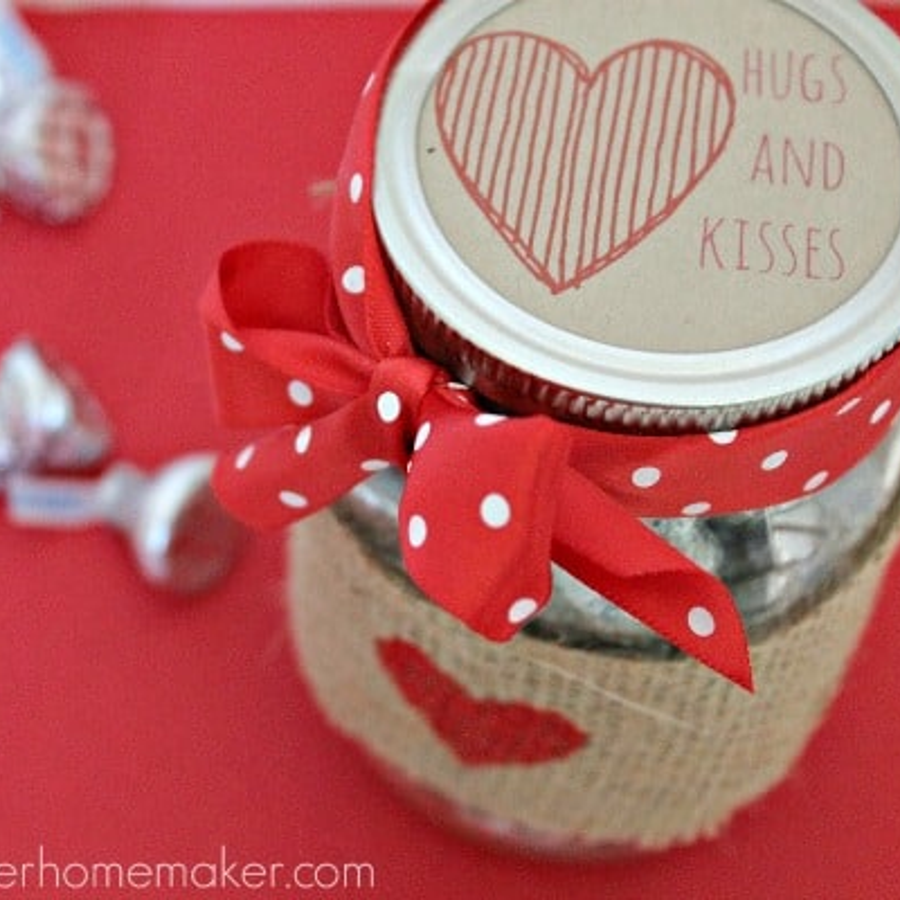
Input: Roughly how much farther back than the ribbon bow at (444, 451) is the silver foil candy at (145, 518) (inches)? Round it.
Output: 5 in
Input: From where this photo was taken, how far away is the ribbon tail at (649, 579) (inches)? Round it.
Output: 11 in
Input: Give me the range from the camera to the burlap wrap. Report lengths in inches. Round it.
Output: 13 in
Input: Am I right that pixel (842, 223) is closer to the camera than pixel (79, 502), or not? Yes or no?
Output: yes
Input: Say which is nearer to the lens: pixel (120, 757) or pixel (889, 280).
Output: pixel (889, 280)
